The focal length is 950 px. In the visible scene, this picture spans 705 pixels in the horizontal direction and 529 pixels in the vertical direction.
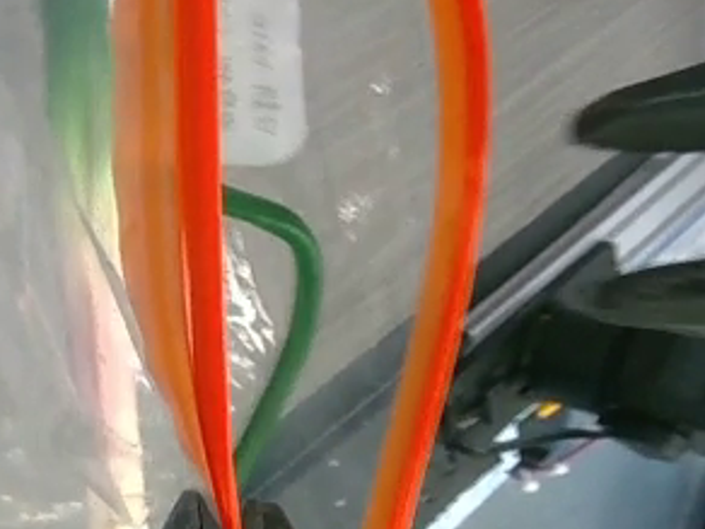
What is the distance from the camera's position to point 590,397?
23.63 inches

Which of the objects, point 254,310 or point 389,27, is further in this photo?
point 389,27

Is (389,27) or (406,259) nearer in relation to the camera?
(389,27)

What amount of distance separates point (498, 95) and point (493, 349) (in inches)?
6.06

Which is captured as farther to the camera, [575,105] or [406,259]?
[575,105]

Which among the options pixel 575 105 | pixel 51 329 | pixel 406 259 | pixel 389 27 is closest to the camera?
pixel 51 329

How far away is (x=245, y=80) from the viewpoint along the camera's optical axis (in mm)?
427

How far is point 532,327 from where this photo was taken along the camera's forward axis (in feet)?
2.079

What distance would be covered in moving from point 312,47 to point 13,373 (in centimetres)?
20.6

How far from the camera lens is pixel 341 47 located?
0.470 metres

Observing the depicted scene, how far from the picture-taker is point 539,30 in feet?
1.936

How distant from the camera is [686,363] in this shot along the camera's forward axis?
0.554 m

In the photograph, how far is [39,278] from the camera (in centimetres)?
35.1

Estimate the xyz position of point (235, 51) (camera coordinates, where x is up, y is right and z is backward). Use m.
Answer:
(0.091, -0.051, -0.420)

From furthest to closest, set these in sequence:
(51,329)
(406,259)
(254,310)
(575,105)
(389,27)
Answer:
(575,105)
(406,259)
(389,27)
(254,310)
(51,329)

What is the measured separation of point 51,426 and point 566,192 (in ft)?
1.325

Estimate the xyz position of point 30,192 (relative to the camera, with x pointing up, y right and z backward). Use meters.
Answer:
(0.027, -0.117, -0.341)

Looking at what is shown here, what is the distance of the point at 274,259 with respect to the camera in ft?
1.507

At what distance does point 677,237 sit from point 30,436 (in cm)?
58.1

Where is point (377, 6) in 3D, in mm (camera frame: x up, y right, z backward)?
(124, 11, -484)

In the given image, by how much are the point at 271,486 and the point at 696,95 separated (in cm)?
37.9

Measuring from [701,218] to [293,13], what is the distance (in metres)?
0.493

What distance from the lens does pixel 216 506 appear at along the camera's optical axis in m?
0.124
